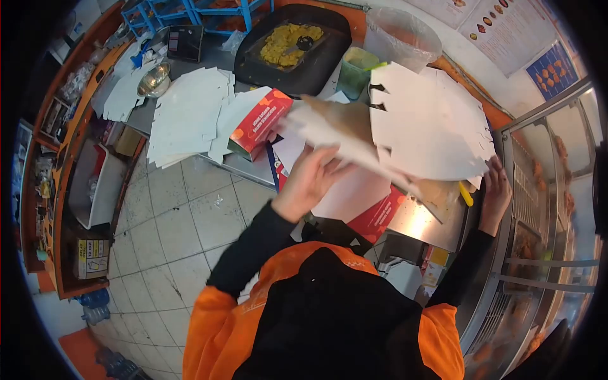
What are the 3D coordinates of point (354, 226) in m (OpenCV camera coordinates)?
(0.120, 0.096, 0.516)

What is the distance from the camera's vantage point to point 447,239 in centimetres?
52.9

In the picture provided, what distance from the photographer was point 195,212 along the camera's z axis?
49.14 inches

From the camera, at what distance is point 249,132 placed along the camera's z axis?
1.343ft

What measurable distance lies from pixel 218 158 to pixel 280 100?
0.759 ft

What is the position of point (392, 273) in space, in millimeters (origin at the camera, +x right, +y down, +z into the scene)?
(490, 497, 1025)

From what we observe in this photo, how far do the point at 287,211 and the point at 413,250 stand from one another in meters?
1.26

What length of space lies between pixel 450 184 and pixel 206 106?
828 millimetres

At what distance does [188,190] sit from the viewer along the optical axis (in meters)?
1.27

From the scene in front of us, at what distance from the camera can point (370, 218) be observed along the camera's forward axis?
51.9cm

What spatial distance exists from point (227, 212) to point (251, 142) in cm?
102.6

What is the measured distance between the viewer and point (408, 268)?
1.02 meters

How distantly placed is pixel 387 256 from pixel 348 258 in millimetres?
981

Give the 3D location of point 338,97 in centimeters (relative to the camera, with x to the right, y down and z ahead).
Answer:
(8.5, -29.2, 55.5)

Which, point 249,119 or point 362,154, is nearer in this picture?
point 362,154

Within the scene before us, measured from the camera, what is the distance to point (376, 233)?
20.55 inches

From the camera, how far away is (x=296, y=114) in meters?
0.42

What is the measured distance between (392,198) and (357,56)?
1.448ft

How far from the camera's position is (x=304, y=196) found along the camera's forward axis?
0.904 ft
